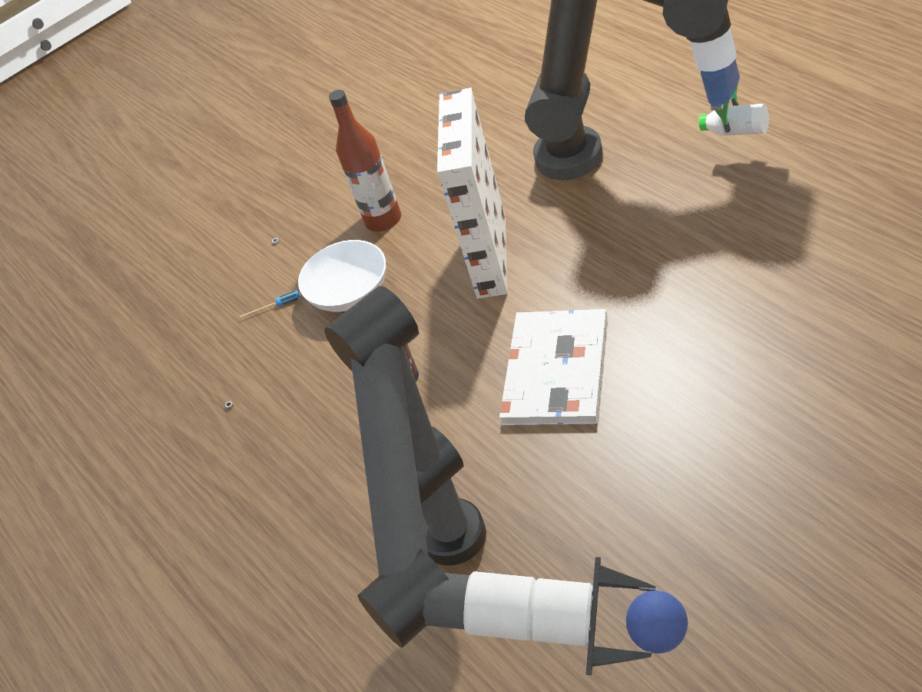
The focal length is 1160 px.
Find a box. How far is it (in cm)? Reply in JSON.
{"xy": [472, 192], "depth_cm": 189.0}
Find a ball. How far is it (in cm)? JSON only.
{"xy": [656, 621], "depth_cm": 122.7}
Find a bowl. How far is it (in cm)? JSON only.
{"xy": [342, 274], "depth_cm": 219.1}
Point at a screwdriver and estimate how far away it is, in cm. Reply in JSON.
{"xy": [280, 301], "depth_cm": 217.0}
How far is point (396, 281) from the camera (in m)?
2.154
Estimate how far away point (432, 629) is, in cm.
166.0
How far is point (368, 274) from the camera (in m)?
2.174
